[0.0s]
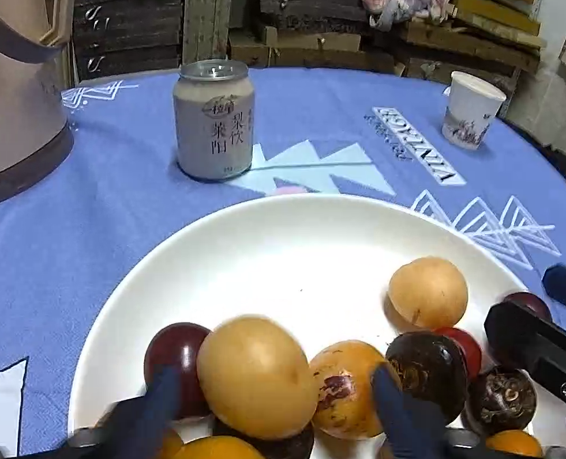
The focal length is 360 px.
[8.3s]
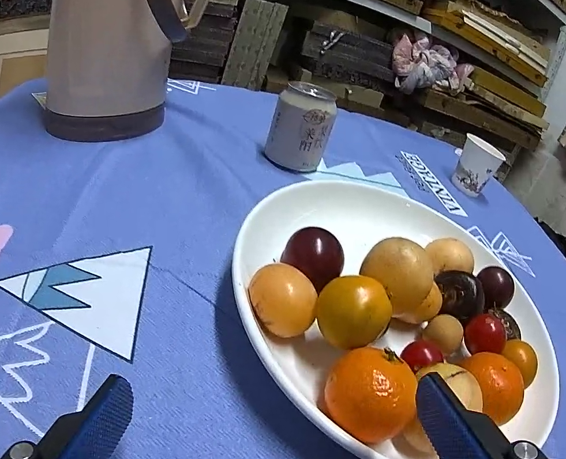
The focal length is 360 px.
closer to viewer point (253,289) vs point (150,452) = point (150,452)
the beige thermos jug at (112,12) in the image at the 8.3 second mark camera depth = 10.6 inches
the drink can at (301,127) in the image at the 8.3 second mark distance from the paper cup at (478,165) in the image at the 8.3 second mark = 12.1 inches
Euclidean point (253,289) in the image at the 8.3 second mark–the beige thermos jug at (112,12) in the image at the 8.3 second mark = 12.0 inches
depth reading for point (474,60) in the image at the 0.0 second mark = 46.7 inches
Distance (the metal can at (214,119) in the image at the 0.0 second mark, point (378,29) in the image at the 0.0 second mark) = 44.8 inches
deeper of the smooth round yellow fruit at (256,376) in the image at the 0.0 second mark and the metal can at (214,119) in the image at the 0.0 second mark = the metal can
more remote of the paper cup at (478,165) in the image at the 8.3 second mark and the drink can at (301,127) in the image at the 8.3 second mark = the paper cup
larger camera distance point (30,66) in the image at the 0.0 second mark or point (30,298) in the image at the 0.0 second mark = point (30,66) in the image at the 0.0 second mark
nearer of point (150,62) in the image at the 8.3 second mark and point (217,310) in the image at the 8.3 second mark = point (217,310) in the image at the 8.3 second mark
